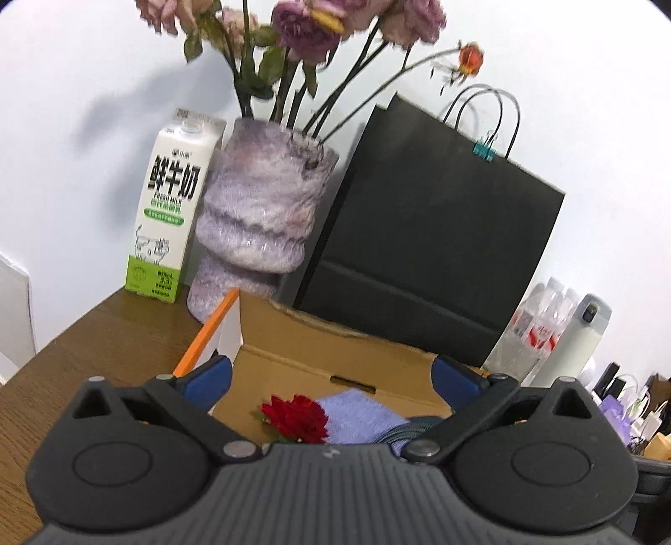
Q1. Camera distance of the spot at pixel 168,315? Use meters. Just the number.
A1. 0.341

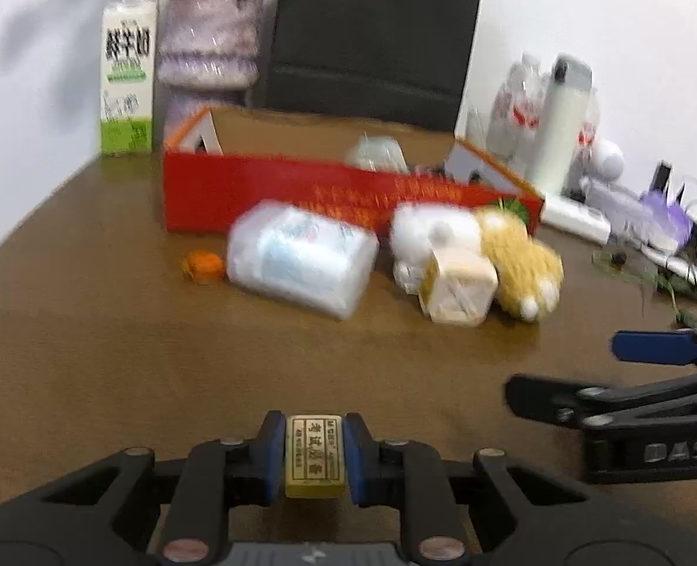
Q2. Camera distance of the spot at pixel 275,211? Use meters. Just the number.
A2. 0.295

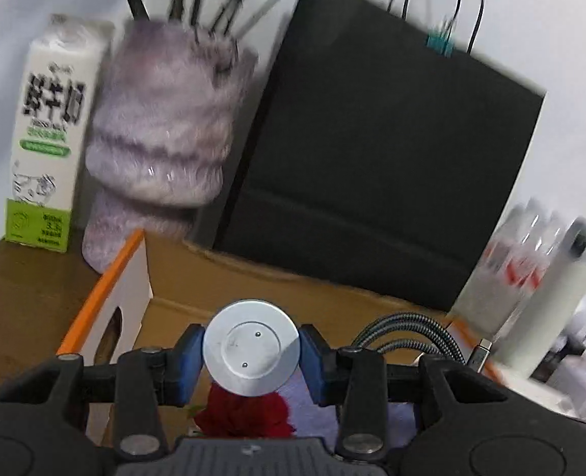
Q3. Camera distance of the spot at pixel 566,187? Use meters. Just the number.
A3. 0.491

